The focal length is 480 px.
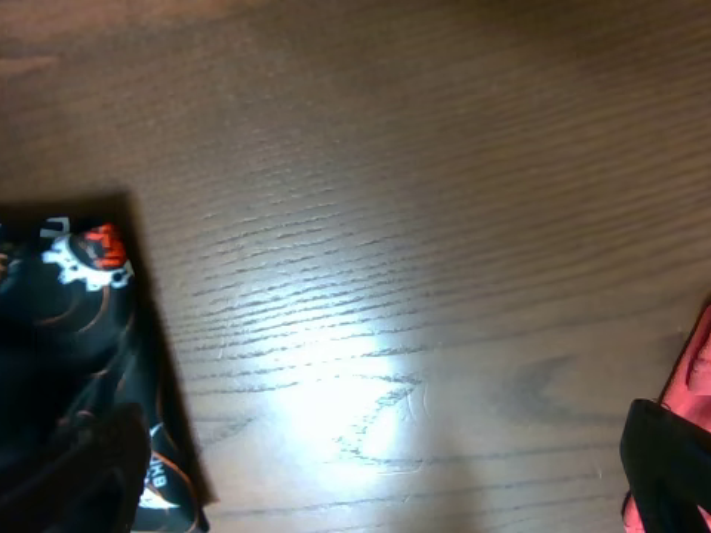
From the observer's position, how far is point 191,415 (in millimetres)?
251

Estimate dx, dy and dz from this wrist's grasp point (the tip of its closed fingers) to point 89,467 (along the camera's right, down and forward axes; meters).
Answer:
(-0.048, -0.002, -0.015)

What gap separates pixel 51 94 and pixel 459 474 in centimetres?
26.3

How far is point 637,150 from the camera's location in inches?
7.77

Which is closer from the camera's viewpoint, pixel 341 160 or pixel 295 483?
pixel 341 160

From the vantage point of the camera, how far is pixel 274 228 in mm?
217

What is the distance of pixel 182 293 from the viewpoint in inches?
9.03

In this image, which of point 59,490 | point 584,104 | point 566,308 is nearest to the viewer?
point 59,490

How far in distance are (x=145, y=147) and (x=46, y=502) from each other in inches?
6.61

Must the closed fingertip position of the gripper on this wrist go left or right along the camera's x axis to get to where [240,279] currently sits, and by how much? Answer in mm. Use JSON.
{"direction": "left", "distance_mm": 58}

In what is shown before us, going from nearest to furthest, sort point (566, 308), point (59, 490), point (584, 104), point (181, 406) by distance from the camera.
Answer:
point (59, 490) < point (584, 104) < point (566, 308) < point (181, 406)

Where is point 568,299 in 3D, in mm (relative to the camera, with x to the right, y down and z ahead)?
(100, 16, 220)

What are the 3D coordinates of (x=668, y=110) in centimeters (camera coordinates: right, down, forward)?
(13.1, -6.5, 19.1)

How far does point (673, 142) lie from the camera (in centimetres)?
19.5

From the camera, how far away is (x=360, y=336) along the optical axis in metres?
0.232

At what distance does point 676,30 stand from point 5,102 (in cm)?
27.5

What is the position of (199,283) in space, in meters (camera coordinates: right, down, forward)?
(-0.072, 0.008, 0.227)

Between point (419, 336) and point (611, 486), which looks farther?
point (611, 486)

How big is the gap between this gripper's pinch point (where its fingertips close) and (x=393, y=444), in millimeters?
167

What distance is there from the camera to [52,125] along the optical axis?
0.208 m

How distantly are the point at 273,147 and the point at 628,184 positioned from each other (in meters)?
0.154

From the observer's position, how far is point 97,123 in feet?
0.678

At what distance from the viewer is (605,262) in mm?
214

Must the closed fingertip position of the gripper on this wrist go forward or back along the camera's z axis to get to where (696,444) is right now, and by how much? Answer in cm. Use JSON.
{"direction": "back", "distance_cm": 2.3}

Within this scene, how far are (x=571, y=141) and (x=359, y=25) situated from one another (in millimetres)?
99

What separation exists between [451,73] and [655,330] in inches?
6.11

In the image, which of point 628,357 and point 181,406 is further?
point 181,406
